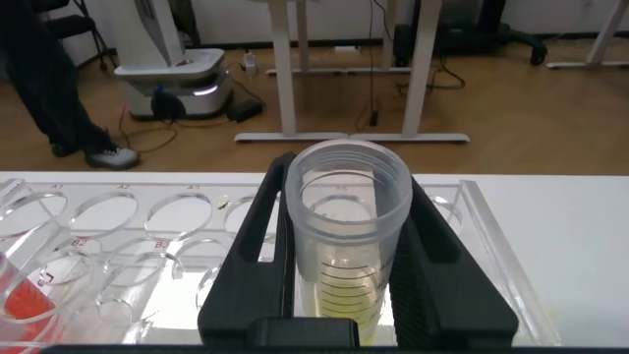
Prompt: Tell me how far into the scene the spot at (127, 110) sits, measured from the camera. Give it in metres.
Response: 2.039

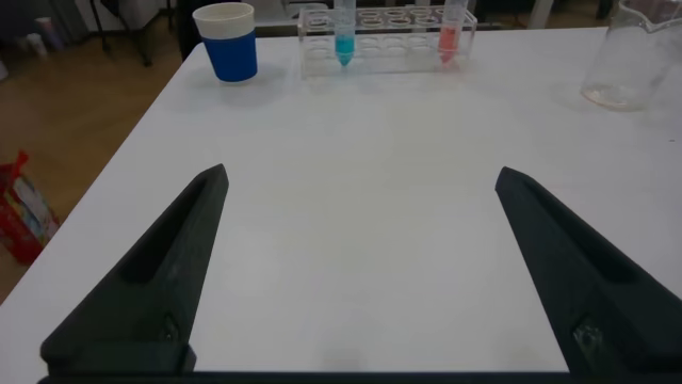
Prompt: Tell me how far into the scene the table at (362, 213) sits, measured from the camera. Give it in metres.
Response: 0.304

